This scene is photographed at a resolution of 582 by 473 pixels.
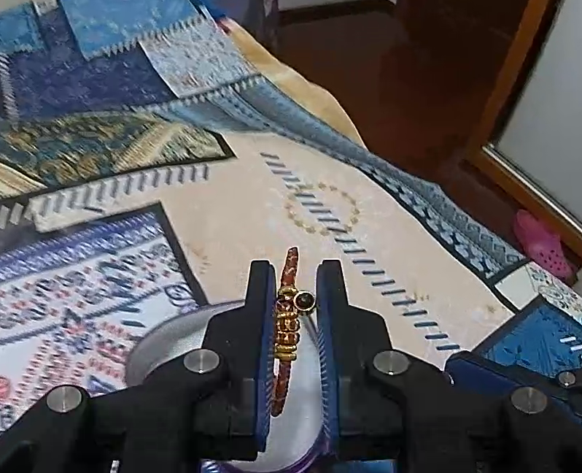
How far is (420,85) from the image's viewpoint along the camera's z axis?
5.429ft

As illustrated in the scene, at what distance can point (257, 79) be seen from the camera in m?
0.56

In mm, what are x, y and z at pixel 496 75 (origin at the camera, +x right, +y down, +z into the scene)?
(859, -642, 1638)

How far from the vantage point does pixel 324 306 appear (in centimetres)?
10.6

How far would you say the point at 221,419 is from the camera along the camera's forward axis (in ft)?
0.25

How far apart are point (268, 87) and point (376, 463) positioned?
467mm

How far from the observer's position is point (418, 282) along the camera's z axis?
0.920ft

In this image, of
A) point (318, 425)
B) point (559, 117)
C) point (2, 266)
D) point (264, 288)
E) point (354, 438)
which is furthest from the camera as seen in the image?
point (559, 117)

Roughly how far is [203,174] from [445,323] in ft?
0.64

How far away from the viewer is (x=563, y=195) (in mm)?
1093

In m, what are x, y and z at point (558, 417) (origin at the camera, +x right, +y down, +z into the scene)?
(0.045, 0.033, 0.063)

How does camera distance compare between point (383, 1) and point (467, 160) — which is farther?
point (383, 1)

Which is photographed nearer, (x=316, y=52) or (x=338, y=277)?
(x=338, y=277)

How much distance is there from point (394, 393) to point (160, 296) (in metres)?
0.20

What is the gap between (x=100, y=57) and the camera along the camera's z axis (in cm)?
54.1

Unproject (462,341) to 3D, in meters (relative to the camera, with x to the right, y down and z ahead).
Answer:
(0.100, 0.065, 0.250)

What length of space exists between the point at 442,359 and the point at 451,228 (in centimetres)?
12.4

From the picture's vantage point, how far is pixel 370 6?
1.95 metres

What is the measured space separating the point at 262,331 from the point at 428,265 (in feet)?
0.73

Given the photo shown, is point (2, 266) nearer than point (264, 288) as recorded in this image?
No

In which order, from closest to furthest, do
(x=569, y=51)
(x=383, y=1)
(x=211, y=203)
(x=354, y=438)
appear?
(x=354, y=438)
(x=211, y=203)
(x=569, y=51)
(x=383, y=1)

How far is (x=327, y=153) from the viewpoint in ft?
1.26

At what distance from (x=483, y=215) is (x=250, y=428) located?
1235 mm
